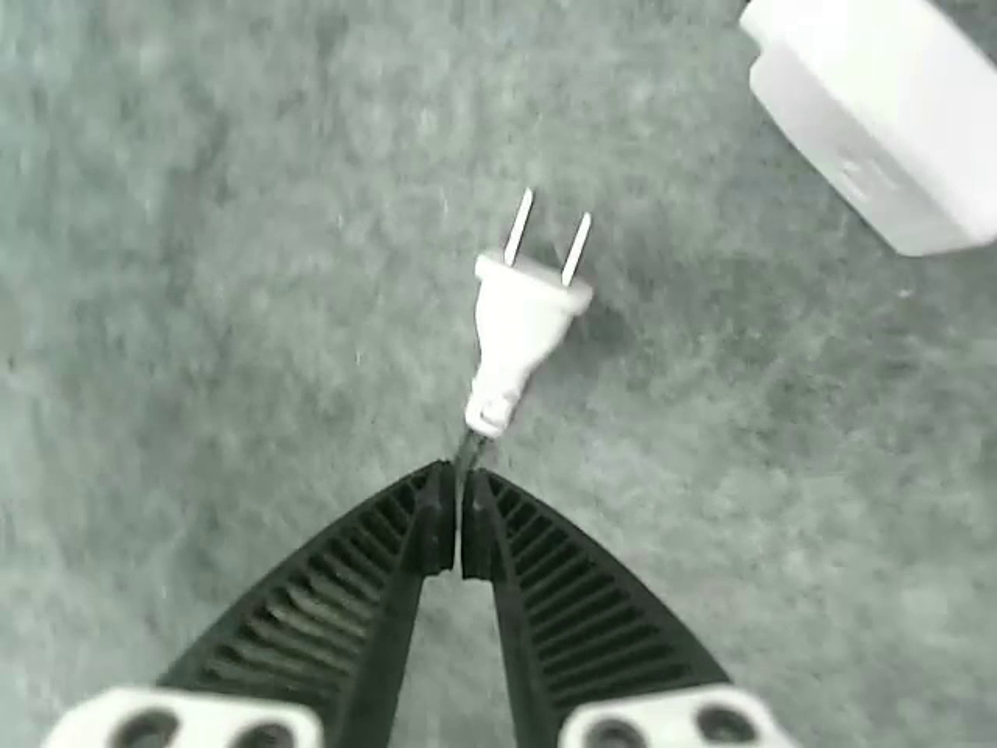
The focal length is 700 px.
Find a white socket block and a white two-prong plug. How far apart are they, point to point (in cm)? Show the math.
White socket block: at (888, 109), depth ≈ 11.4 cm
White two-prong plug: at (530, 320), depth ≈ 14.6 cm
Offset across the image ≈ 6.5 cm
Depth offset = 14.6 - 11.4 = 3.2 cm
Total distance = sqrt(offset across the image^2 + depth offset^2) = sqrt(6.5^2 + 3.2^2) = 7.2 cm
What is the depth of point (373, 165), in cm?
15.7
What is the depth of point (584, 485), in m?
0.161
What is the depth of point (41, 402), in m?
0.179
